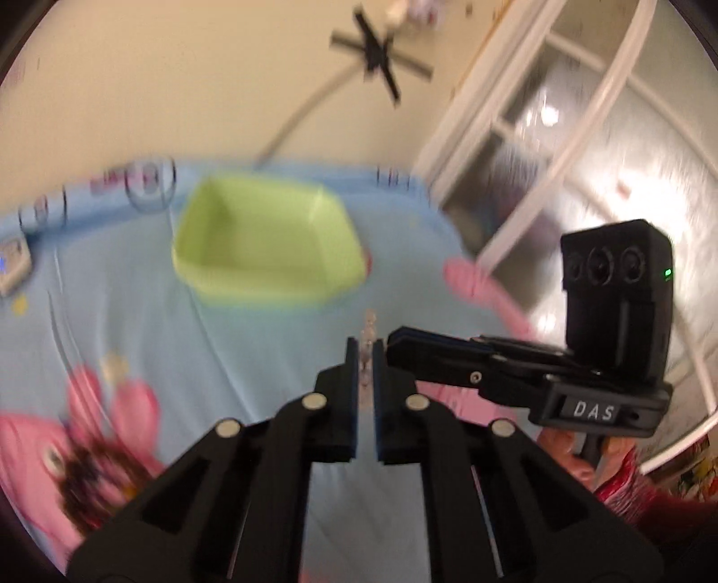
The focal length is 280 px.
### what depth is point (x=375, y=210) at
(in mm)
Close to 469 mm.

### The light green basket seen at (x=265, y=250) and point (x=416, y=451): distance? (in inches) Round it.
11 in

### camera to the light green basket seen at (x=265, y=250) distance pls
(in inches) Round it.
I'd estimate 12 in.

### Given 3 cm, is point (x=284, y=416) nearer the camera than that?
No.

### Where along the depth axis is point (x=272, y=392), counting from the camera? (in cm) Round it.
It's roughly 20 cm from the lens.

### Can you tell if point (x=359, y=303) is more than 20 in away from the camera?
No.

